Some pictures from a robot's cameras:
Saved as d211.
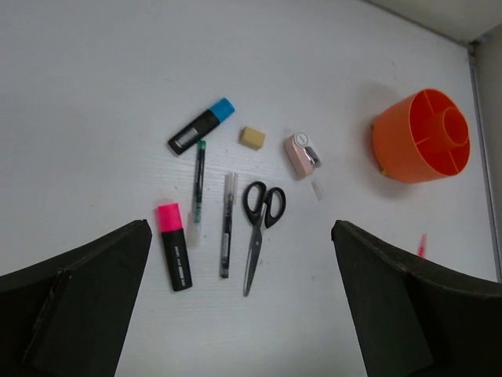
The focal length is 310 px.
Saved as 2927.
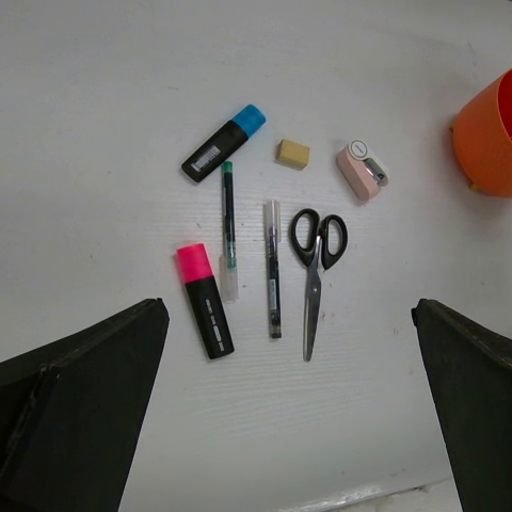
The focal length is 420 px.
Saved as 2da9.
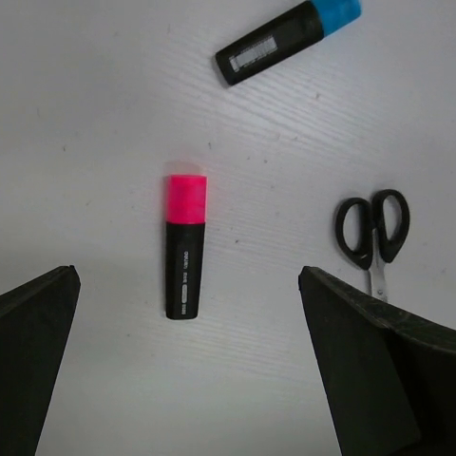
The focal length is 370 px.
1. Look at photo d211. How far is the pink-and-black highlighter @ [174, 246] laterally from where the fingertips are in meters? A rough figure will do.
0.09m left
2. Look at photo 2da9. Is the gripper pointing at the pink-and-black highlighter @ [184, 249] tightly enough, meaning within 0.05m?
No
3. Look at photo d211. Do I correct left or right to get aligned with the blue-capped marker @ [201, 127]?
Left
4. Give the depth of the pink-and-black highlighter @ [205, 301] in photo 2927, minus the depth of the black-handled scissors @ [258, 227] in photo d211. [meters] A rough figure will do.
-0.06m
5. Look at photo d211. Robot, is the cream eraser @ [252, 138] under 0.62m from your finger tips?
Yes
